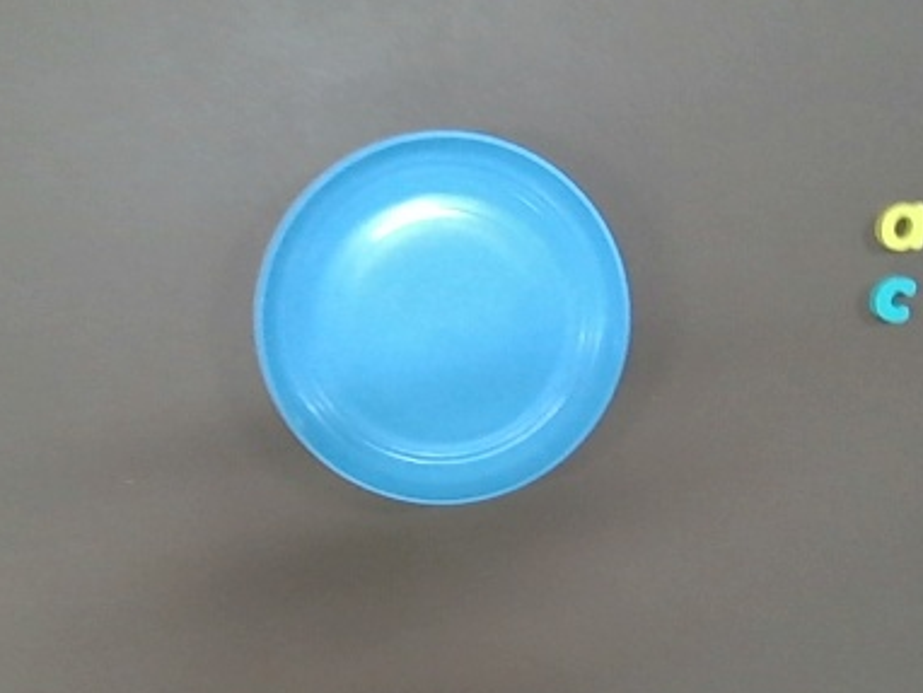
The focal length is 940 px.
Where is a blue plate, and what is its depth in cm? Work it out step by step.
Location: (440, 295)
Edge pixels: (257, 317), (629, 317)
Size in the image = 629 - 257 = 372 px
True size: about 19.8 cm
Depth = focal length * true size / size in the image = 940 * 19.8 / 372 = 50.0 cm
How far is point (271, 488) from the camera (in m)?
0.540
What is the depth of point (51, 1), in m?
0.470
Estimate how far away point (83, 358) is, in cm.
51.7
